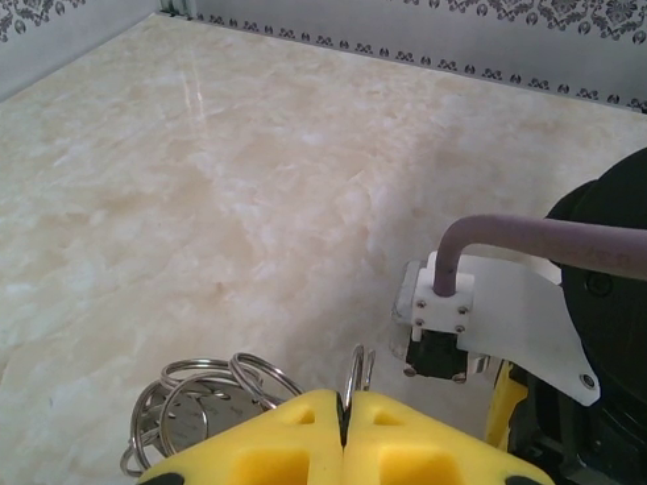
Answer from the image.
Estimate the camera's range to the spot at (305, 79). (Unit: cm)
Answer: 57.9 cm
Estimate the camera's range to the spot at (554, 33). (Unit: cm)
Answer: 59.7 cm
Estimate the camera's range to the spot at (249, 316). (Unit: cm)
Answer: 34.8 cm
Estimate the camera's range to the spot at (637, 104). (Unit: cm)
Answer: 60.7 cm
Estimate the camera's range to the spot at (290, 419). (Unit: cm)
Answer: 8.1 cm
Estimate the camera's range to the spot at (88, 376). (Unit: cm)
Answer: 31.7 cm
